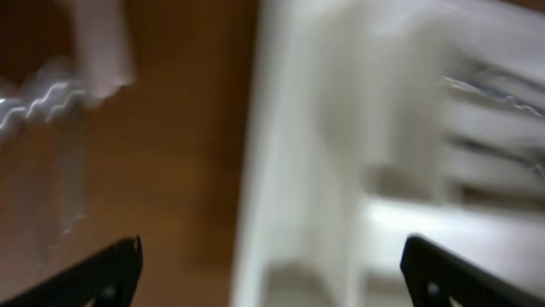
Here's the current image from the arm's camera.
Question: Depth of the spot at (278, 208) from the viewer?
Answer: About 10.3 inches.

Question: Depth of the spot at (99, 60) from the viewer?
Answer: About 9.9 inches.

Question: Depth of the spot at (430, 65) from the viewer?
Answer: About 12.2 inches.

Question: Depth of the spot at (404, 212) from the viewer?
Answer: About 11.1 inches.

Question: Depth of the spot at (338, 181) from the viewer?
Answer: About 10.9 inches.

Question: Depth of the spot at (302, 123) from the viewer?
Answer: About 11.0 inches.

